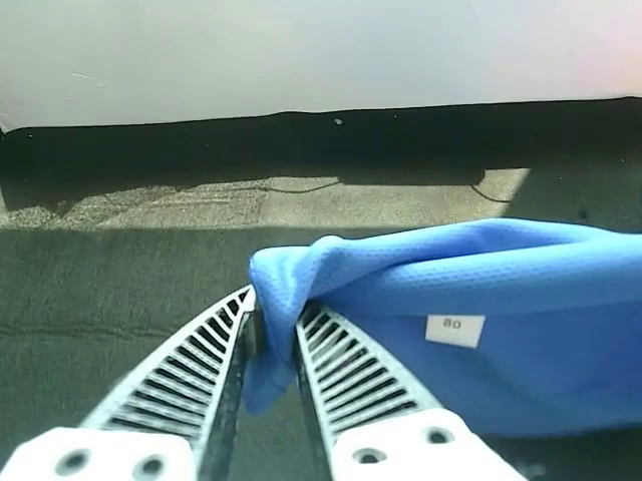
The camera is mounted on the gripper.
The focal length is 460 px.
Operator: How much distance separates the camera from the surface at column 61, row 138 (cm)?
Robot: 62.5 cm.
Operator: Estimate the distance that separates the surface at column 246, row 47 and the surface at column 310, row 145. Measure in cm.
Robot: 14.1 cm.
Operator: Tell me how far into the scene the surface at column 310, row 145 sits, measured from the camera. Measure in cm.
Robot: 56.6 cm.
